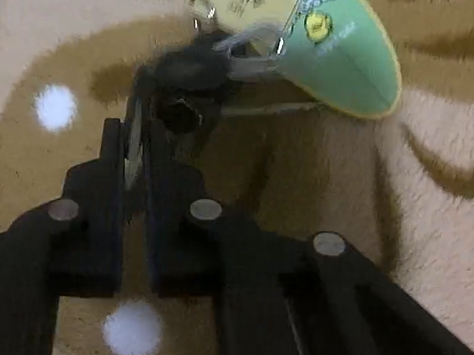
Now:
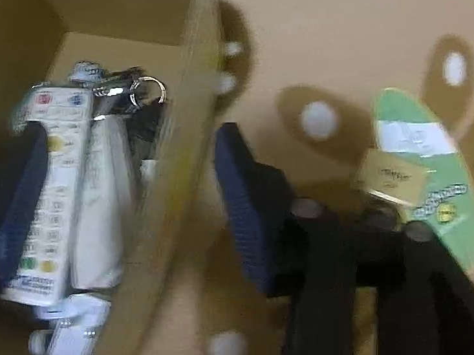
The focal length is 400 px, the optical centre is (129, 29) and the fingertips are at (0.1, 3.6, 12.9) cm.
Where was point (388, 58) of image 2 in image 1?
out of view
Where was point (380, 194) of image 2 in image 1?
[225, 22]
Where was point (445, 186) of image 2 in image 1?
out of view
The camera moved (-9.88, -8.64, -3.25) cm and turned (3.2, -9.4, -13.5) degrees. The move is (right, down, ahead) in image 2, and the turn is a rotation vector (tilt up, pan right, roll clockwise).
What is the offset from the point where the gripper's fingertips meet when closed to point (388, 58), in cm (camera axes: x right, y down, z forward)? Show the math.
Match in image 1: out of view, so can't triangulate
Depth ≈ 25.0 cm
Right of the camera ≈ 19.2 cm
Down from the camera ≈ 2.2 cm
From the fingertips = (right, down, depth) - fingertips = (19.2, 2.2, 25.0) - (0.1, 3.6, 12.9) = (19.1, -1.4, 12.1) cm
Between the fingers? no
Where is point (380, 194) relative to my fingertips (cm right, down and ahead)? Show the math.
Match in image 1: (225, 22)
Lens distortion: too large to triangulate
Depth ≈ 19.4 cm
Right of the camera ≈ 15.4 cm
Down from the camera ≈ 10.1 cm
From the fingertips = (right, down, depth) - fingertips = (15.4, 10.1, 19.4) - (0.1, 3.6, 12.9) = (15.3, 6.5, 6.5) cm
Between the fingers? no
